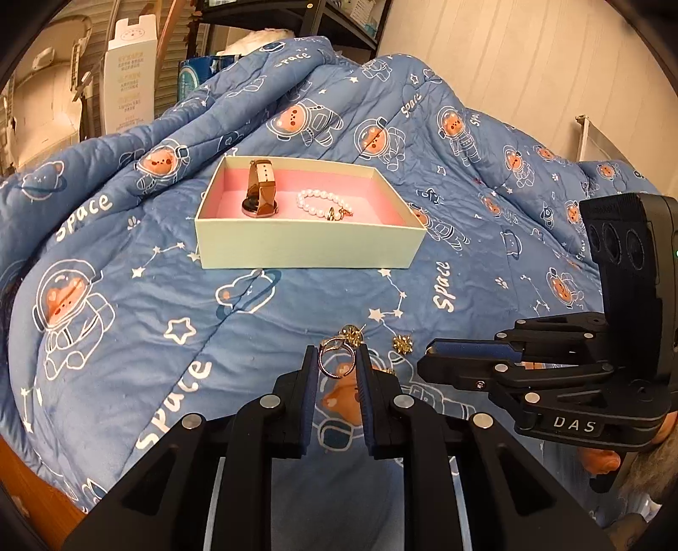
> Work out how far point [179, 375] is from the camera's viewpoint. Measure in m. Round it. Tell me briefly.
The camera sees point [179, 375] at a depth of 0.13 meters.
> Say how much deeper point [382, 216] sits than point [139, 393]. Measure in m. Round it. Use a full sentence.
Behind point [139, 393], at a greater camera distance, sits point [382, 216], by 0.20 meters.
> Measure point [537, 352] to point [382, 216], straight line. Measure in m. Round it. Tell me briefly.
The straight-line distance between point [537, 352] and point [382, 216] is 0.23 meters.
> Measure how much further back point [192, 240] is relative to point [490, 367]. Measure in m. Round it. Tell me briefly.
The extra depth of point [192, 240] over point [490, 367] is 0.10 meters.
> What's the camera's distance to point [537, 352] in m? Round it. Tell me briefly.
Point [537, 352] lies at roughly 0.12 meters from the camera.
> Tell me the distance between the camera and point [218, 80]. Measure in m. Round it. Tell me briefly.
The image puts point [218, 80] at a depth of 0.32 meters.
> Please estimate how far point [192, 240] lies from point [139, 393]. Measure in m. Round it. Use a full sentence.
Measured in 3D, the distance from point [192, 240] to point [139, 393] is 0.15 meters.
